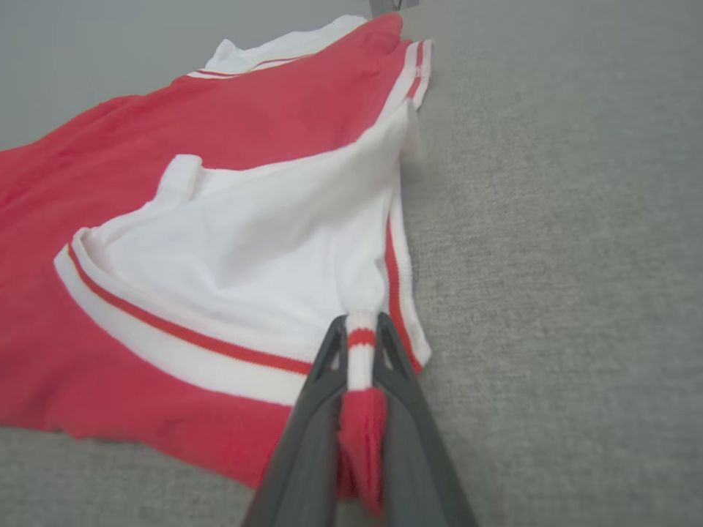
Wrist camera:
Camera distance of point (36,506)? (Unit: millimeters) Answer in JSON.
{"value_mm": 108}

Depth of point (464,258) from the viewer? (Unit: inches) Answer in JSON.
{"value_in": 4.3}

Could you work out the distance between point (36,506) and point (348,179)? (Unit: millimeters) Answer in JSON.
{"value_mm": 142}

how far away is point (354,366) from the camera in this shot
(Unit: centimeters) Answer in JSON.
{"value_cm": 7.7}

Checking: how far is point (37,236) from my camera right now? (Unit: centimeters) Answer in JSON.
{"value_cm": 18.2}

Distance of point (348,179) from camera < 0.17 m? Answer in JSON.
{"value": true}

